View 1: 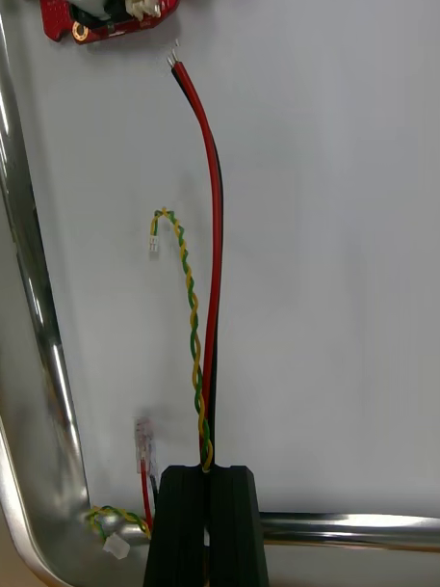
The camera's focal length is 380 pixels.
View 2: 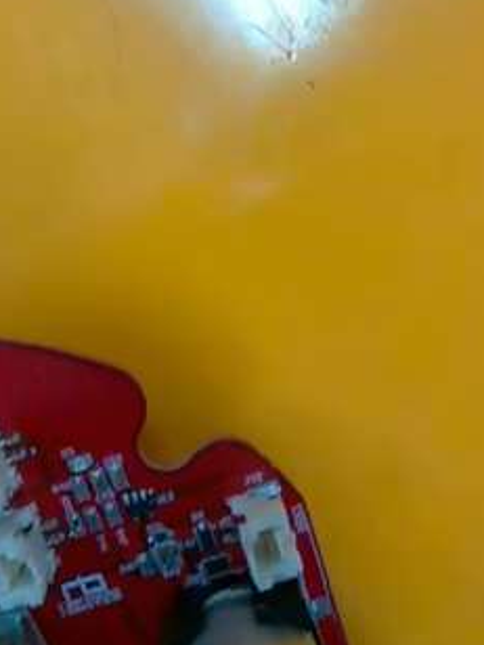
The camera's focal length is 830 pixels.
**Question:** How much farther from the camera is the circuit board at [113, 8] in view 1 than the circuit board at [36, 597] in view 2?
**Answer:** 2.7 cm

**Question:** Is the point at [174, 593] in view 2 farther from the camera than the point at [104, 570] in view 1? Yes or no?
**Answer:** no

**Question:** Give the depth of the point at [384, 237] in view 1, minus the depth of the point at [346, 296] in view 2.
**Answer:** 3.6 cm

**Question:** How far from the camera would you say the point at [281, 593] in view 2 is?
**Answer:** 9.0 cm

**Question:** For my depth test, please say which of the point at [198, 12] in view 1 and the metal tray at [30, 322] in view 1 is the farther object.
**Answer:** the metal tray at [30, 322] in view 1

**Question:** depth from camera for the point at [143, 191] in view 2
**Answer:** 9.9 cm

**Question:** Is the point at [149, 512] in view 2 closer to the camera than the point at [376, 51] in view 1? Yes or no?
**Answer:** yes

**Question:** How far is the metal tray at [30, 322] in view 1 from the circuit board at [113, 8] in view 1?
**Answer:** 11.7 cm

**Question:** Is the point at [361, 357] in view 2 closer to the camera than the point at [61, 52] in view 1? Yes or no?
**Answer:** yes

